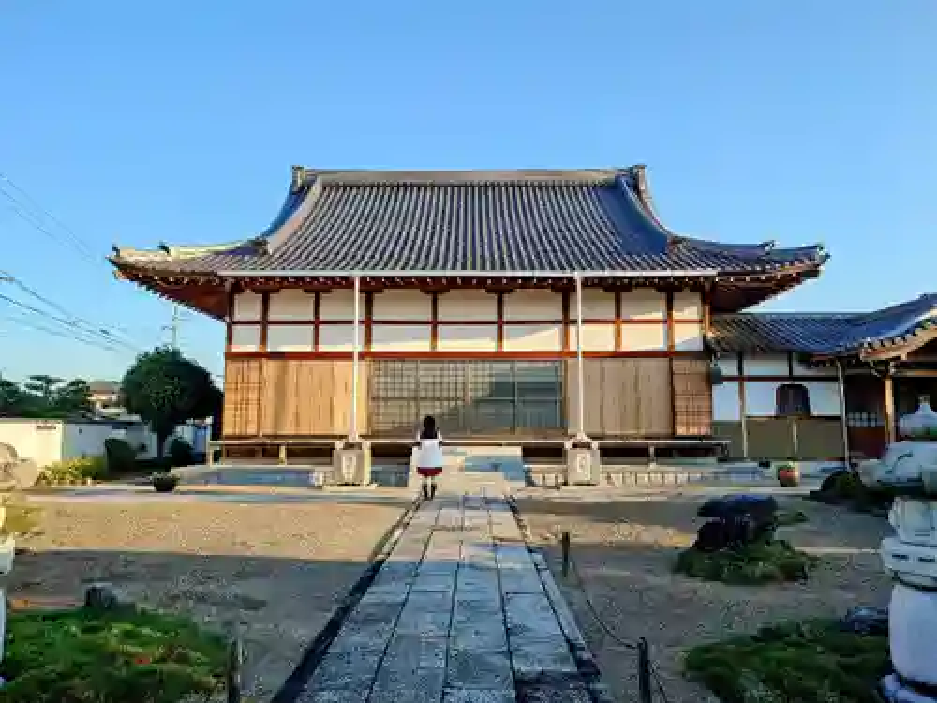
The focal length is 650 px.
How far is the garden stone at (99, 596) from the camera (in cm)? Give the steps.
Edge pixels: (83, 597), (118, 597)
Real span ≈ 25.7 cm
Apparent span = 118 − 83 = 35 px
Depth = focal length × real span / apparent span = 650 × 25.7 / 35 = 477.3 cm
